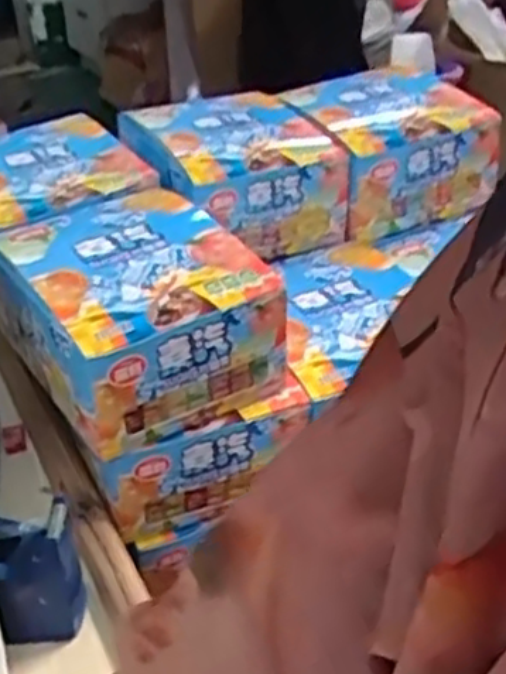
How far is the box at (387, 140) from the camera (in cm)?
89.2
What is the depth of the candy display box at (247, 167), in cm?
86.9
